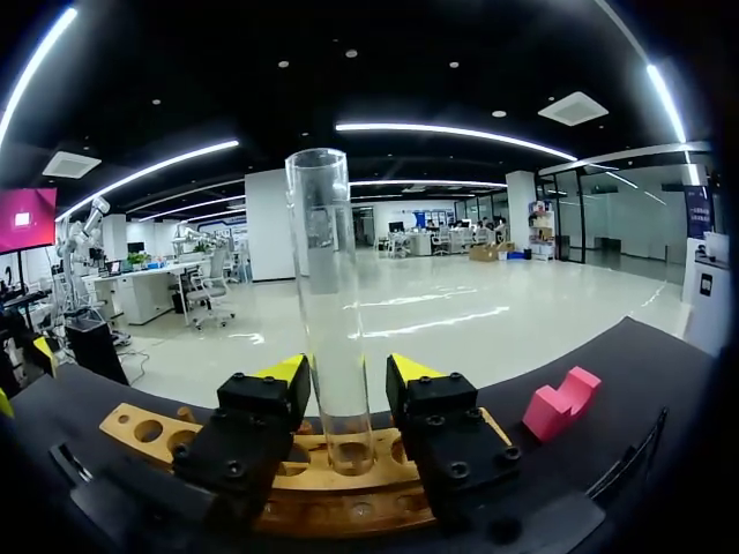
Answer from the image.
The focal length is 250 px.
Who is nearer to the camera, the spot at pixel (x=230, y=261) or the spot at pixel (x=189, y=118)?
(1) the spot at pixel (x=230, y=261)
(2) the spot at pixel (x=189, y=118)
(2)
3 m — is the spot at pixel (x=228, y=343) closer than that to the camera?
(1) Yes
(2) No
(1)
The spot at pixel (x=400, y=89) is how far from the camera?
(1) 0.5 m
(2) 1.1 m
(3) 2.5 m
(3)
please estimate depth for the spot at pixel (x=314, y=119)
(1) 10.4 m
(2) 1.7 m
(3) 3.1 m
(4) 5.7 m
(3)
